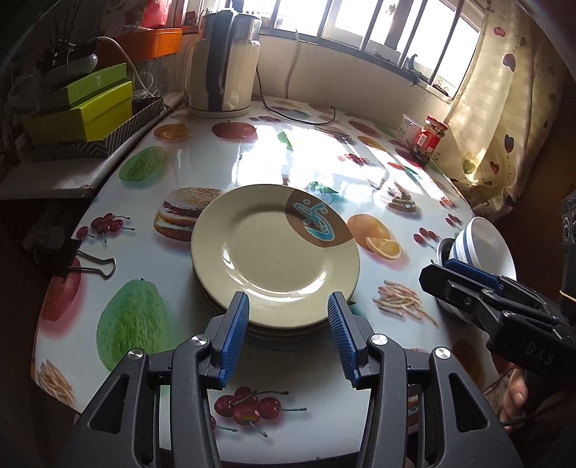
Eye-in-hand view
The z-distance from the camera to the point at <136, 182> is 23.9 cm.
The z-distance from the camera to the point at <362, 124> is 56.6 cm.
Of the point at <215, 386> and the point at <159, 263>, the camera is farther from the point at <159, 263>.
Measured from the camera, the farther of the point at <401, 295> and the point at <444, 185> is the point at <444, 185>.
